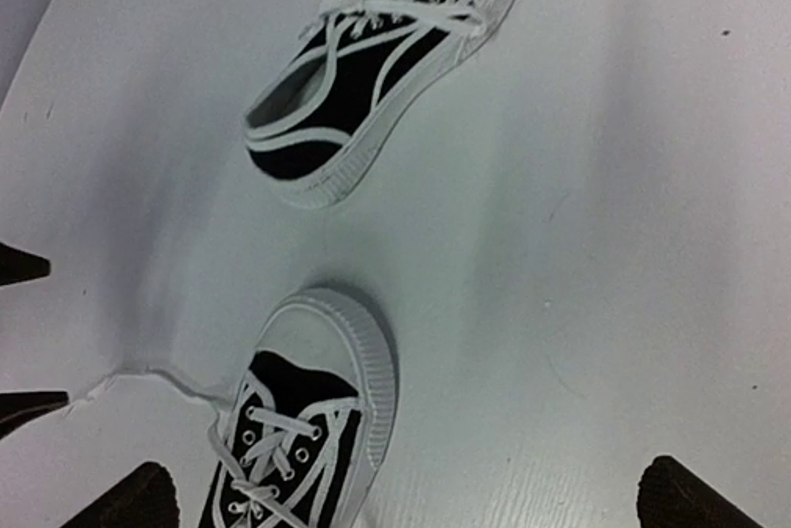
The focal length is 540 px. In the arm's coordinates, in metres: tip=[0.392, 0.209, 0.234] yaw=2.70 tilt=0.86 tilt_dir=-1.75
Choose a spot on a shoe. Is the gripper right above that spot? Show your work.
Shoe: at (379, 43)
Spot straight below the gripper: (524, 438)
Offset right in the image ≈ -0.067 m
Offset up in the image ≈ 0.239 m
Image right, in the arm's axes = (cos(yaw), sin(yaw)) = (cos(2.70), sin(2.70)) = (-0.904, 0.427)
Image up, in the arm's axes = (-sin(yaw), cos(yaw)) = (-0.427, -0.904)
Move = offset right × image right + offset up × image up = -0.067 × (-0.904, 0.427) + 0.239 × (-0.427, -0.904) = (-0.041, -0.245) m
Target = tip + move = (0.392, 0.209) + (-0.041, -0.245) = (0.351, -0.036) m
Length of the move = √((-0.041)² + (-0.245)²) = 0.248 m
Lined up (within 0.02 m)? 0.248 ≥ 0.02, so no
